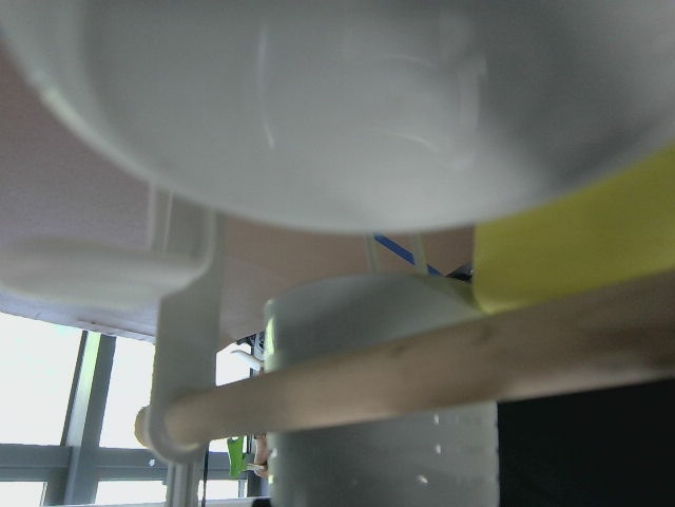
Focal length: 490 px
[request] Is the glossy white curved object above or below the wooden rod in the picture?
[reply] Above
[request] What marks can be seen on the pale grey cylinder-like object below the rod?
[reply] It has a few small, bright whitish spots on it.
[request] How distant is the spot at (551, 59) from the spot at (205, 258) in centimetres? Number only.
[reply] 7.6
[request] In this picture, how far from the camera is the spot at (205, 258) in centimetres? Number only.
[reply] 8.3
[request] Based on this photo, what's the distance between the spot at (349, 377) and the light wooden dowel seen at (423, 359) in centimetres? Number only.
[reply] 1.6
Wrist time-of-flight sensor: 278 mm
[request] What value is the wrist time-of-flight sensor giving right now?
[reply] The wrist time-of-flight sensor reads 278 mm.
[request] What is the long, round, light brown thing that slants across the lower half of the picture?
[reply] a wooden rod
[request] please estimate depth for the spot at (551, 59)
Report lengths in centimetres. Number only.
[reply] 9.5
